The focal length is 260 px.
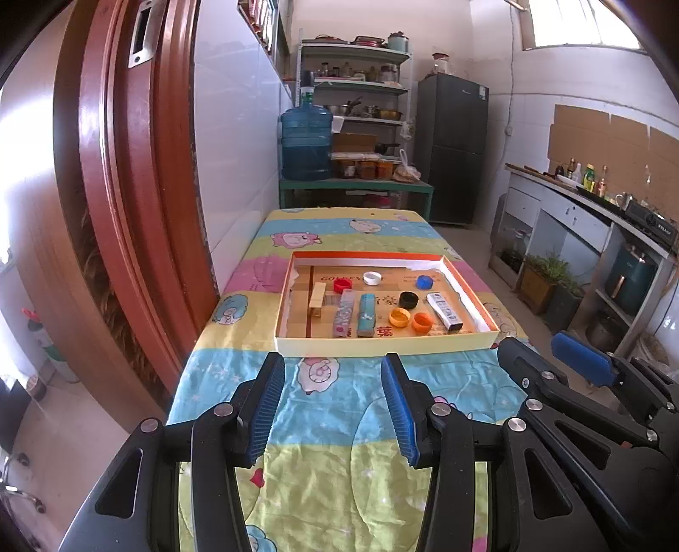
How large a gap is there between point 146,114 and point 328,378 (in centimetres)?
36.6

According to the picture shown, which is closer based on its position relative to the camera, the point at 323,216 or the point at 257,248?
the point at 257,248

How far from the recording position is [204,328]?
354mm

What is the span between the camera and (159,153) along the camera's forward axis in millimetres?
212

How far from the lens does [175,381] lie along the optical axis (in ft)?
1.31

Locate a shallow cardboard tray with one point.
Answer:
(382, 346)

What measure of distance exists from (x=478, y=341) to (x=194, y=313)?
1.310 feet

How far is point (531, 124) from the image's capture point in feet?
4.57

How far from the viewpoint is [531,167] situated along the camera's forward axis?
1.55 metres

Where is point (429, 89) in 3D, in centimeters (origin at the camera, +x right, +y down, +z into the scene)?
(84.4, -180.2, 171.7)

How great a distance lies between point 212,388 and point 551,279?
5.218 ft

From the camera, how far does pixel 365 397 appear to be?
267mm

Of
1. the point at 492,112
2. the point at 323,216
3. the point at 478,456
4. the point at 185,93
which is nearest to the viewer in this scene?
the point at 478,456

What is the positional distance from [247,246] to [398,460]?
1.791 ft

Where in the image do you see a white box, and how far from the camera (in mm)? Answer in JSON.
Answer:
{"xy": [444, 311], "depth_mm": 375}

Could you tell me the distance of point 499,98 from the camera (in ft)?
5.35

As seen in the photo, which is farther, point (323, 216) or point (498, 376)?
point (323, 216)

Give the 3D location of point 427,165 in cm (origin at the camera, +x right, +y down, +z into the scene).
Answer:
(83.6, -113.3, 206.9)

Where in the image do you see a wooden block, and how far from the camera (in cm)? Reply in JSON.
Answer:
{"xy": [317, 299], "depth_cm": 38.0}

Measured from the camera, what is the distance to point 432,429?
0.07m

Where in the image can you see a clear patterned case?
(344, 314)

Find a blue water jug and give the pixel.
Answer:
(306, 144)

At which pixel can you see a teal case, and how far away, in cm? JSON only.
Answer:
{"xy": [366, 314], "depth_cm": 36.5}
